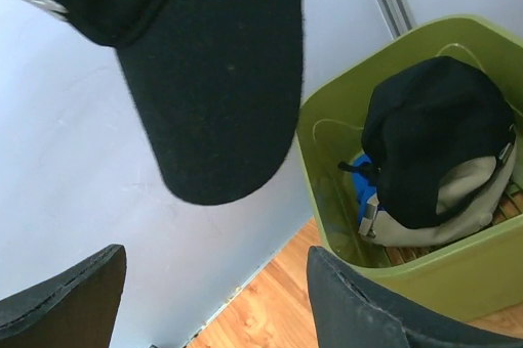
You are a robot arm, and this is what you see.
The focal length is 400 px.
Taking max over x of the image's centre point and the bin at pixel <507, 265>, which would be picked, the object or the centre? The object.
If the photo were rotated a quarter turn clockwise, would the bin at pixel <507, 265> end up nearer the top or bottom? Bottom.
